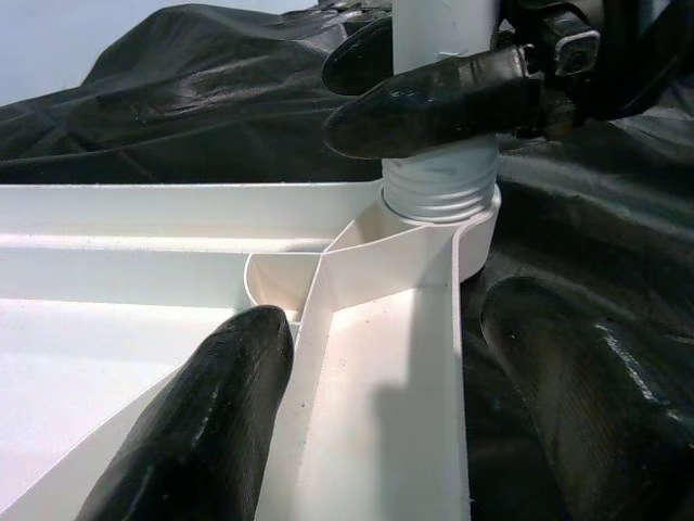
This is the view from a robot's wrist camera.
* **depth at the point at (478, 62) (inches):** 5.4
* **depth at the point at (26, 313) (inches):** 7.8
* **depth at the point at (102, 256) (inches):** 7.3
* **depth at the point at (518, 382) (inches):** 3.5
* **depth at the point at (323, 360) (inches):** 6.5
